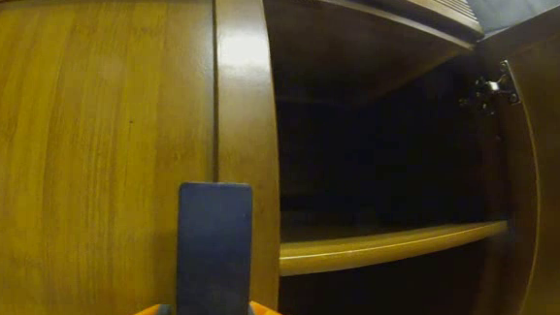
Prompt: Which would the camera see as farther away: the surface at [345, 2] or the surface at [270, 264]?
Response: The surface at [345, 2]

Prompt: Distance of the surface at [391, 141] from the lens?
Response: 18.4 inches

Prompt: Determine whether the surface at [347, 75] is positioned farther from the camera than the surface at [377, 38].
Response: Yes

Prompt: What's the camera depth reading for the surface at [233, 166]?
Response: 6.0 inches

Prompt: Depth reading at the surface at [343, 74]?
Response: 15.9 inches

